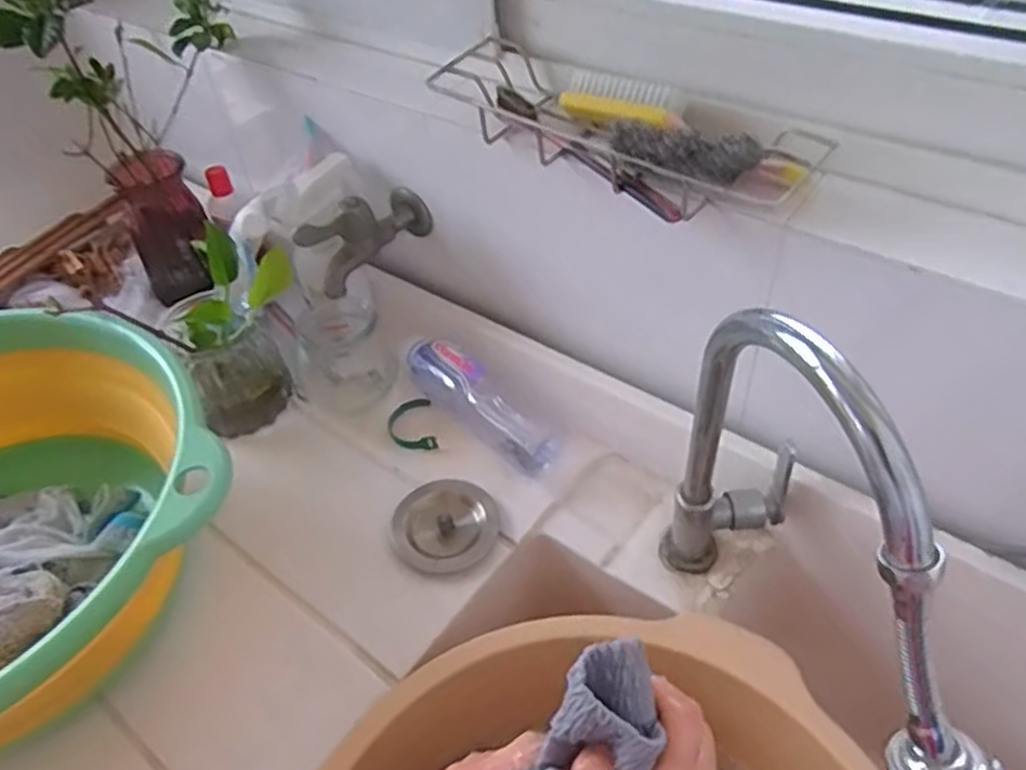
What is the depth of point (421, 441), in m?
0.685
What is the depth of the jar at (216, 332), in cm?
68.2
